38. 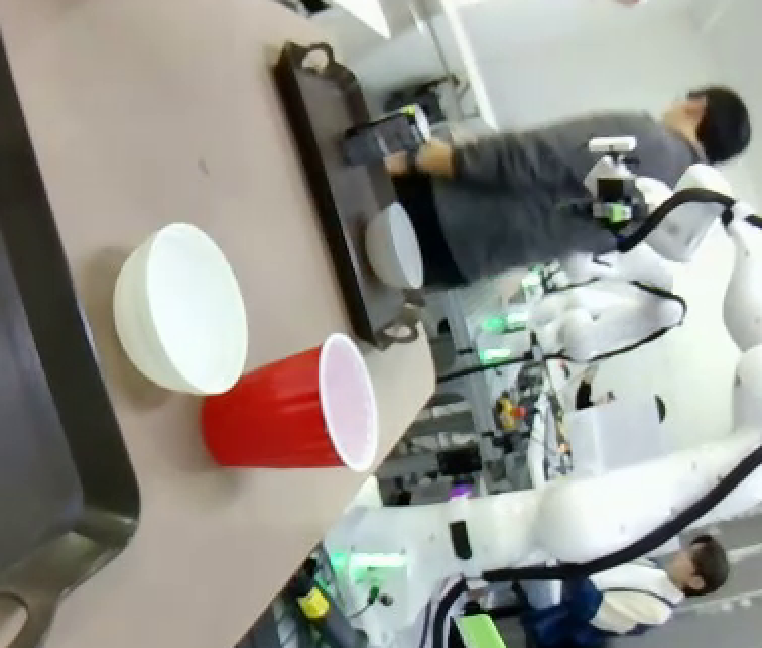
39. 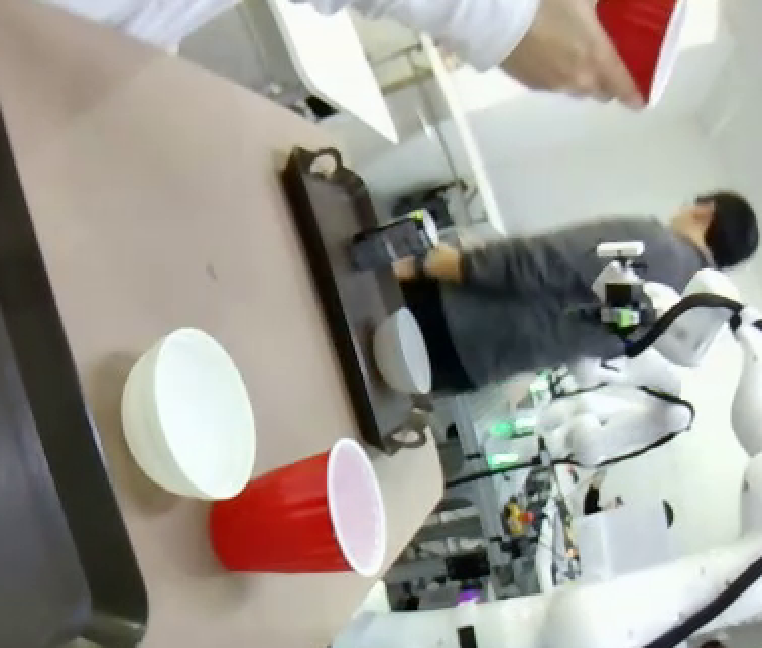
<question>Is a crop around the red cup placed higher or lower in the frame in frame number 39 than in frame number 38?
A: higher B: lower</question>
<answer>B</answer>
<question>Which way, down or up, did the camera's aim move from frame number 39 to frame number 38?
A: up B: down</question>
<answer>B</answer>
